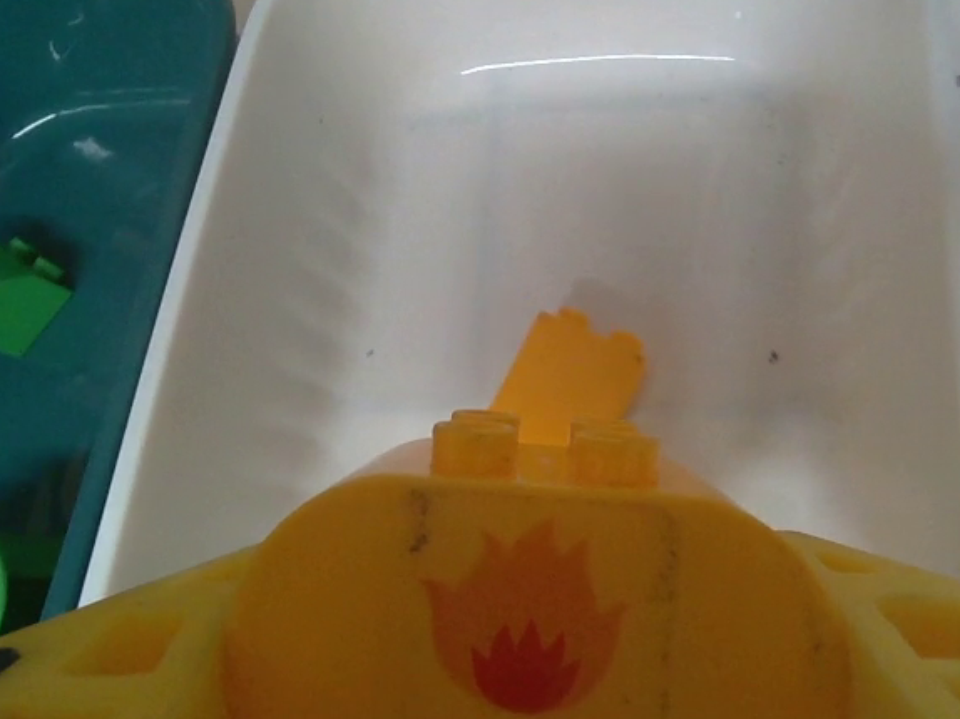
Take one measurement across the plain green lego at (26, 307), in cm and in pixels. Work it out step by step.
Actual size: about 3.9 cm
Edges: (26, 243), (26, 351)
Size in the image = 351 - 243 = 108 px
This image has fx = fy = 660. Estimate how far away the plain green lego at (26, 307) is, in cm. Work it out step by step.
Depth = focal length * actual size / size in the image = 660 * 3.9 / 108 = 23.8 cm
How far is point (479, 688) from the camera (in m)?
0.060
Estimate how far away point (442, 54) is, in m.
0.231
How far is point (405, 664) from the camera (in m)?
0.061
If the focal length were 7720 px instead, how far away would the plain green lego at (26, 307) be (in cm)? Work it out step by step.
Depth = focal length * actual size / size in the image = 7720 * 3.9 / 108 = 278.8 cm
